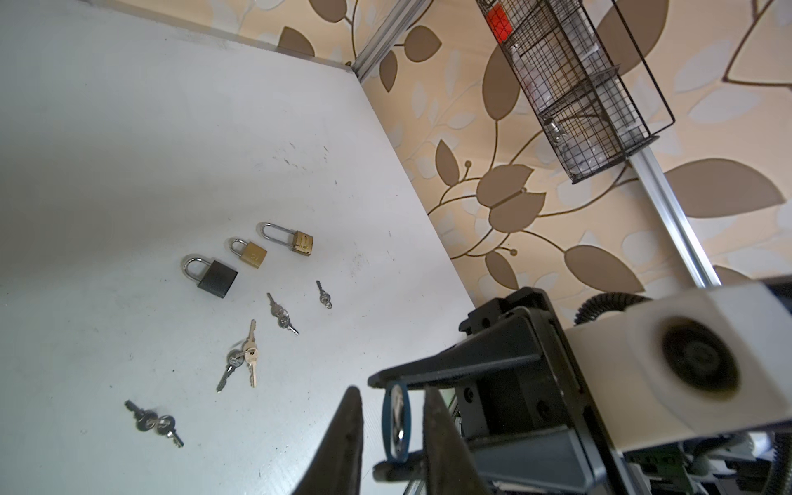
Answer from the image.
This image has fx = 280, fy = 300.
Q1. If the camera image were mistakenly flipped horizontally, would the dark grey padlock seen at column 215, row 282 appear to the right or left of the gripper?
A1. right

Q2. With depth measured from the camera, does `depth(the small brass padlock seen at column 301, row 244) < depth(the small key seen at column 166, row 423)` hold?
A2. no

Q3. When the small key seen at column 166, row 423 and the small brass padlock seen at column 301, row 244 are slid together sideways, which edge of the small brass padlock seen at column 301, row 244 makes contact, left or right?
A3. left

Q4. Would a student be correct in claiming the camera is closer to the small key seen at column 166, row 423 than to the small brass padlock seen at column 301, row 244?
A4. yes

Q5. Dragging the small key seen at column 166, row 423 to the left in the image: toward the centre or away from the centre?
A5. away from the centre

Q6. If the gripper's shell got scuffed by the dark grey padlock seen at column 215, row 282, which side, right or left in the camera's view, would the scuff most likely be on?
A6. left

